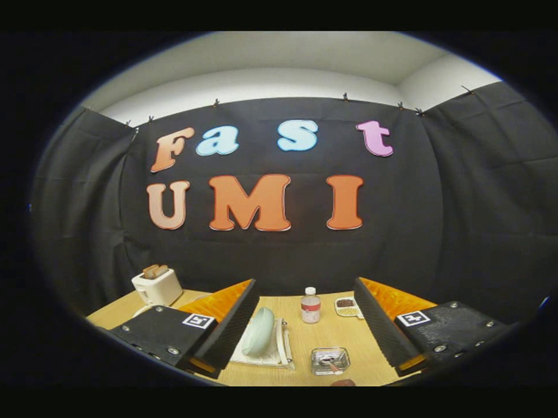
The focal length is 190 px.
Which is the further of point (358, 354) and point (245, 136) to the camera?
point (245, 136)

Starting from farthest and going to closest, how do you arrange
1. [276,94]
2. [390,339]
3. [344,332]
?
[276,94] > [344,332] > [390,339]

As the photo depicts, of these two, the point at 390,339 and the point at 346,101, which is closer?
the point at 390,339

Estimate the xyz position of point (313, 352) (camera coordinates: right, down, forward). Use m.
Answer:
(0.075, 0.426, 0.352)

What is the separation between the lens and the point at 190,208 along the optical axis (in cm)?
79.5

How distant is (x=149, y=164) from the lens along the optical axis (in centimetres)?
80.6

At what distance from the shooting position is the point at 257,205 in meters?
0.775

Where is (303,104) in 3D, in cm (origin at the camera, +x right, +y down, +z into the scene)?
(9.9, -56.2, 76.1)

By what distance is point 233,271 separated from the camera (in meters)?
0.790

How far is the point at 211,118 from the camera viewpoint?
785 millimetres

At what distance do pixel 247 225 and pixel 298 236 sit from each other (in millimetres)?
218

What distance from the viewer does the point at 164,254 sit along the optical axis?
0.808m

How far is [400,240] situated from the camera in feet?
2.411

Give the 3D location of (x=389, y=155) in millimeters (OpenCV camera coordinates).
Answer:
(494, -291, 733)

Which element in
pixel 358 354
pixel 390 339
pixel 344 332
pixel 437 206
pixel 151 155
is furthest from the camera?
pixel 151 155

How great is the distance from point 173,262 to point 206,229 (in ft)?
0.941

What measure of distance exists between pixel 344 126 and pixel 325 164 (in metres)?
0.238

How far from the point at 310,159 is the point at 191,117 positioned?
25.85 inches

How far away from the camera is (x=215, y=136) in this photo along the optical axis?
2.577ft

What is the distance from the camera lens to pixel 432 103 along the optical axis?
0.719 metres

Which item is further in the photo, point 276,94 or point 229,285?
point 276,94

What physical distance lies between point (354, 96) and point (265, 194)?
0.935 meters

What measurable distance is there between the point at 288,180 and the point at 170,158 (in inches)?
23.68
